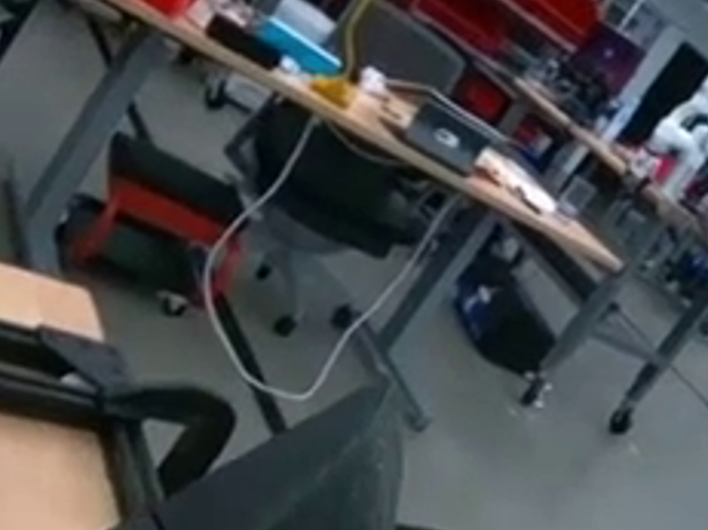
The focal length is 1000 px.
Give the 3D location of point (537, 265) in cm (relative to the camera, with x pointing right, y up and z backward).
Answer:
(76.6, -0.1, -409.0)

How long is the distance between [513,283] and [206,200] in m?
1.538

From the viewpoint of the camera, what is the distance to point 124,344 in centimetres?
250.2

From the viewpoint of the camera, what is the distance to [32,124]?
3.238m

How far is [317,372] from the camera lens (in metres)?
2.950

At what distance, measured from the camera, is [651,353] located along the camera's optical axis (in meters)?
4.489

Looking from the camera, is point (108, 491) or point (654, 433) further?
point (654, 433)

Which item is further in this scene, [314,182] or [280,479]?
[314,182]

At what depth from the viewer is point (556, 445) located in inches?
136.27

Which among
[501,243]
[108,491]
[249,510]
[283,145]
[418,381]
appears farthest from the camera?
[501,243]

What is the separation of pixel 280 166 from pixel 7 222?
0.676m

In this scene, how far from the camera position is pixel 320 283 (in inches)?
138.38

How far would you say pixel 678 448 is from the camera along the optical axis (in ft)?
13.765

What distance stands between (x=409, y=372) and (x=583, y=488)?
2.324ft

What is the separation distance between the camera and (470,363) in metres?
3.694

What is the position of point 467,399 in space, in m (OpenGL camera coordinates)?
(0.390, -0.461, -3.391)

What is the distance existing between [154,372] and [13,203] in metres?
0.618

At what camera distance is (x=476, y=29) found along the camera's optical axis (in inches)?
189.44

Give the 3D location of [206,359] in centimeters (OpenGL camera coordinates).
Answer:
(-35.5, -24.1, -265.9)

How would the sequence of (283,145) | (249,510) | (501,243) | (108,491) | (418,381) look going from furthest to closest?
(501,243)
(418,381)
(283,145)
(108,491)
(249,510)

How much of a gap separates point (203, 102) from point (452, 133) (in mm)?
1932

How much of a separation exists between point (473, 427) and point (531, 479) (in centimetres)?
25.8
